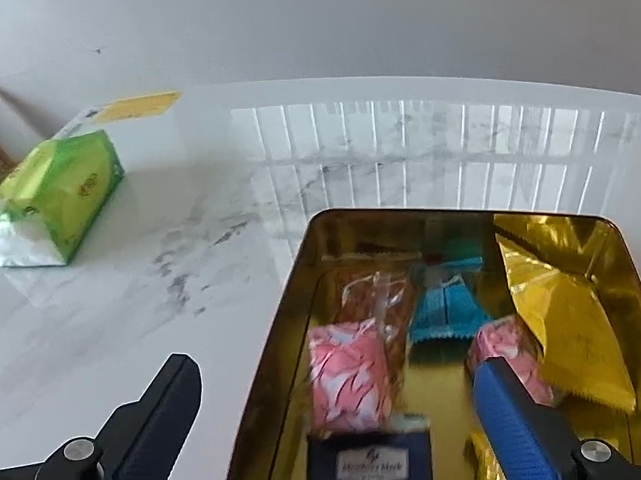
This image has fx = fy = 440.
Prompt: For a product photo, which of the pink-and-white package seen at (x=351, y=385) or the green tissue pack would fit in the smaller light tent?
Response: the pink-and-white package

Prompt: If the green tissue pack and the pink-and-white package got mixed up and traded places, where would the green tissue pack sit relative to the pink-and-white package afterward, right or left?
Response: right

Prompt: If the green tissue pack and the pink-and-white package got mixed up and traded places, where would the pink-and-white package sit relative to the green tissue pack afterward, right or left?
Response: left

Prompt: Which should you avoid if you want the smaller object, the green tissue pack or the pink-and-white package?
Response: the green tissue pack

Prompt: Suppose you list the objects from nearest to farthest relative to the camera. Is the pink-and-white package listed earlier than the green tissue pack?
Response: yes

